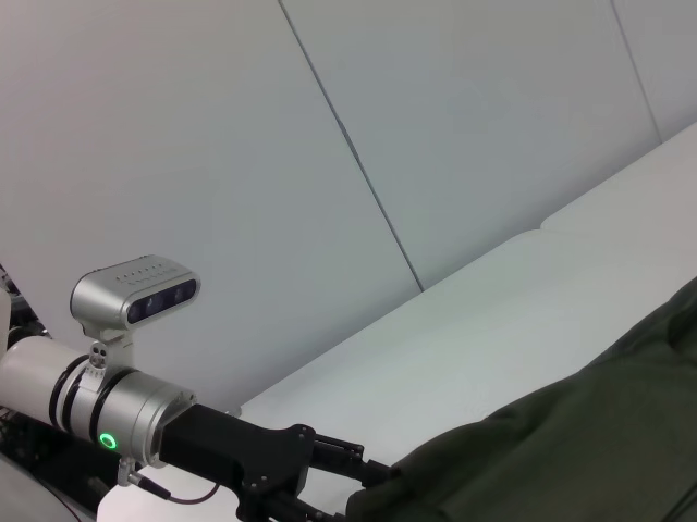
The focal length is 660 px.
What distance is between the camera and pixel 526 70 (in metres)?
0.822

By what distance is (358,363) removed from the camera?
0.712 m

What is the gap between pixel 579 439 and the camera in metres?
0.420

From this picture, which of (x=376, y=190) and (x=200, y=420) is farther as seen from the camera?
(x=376, y=190)

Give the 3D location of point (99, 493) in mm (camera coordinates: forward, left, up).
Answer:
(1654, 632, -571)

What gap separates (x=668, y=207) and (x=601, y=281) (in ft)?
0.465

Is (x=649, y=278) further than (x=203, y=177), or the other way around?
(x=203, y=177)

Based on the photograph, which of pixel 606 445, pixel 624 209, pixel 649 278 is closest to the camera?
pixel 606 445

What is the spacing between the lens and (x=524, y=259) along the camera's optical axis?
752 millimetres

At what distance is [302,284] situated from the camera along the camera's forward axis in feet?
2.594

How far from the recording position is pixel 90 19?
666 mm

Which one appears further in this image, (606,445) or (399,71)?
(399,71)

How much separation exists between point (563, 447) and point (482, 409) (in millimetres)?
110

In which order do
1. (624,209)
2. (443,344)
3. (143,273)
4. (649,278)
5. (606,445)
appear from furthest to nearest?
(624,209)
(443,344)
(649,278)
(143,273)
(606,445)

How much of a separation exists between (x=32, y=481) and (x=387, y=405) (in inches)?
50.95

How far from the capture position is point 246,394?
0.789 meters

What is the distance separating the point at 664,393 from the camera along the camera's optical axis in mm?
423

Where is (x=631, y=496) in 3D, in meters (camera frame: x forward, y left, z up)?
(0.367, -0.152, -0.128)

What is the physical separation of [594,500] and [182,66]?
569 millimetres

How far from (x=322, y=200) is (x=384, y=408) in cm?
28.2

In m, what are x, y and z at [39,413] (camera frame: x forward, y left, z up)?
(0.447, 0.211, -0.101)

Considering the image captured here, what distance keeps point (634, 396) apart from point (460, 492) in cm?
12.9

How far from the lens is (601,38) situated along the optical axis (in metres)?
0.842
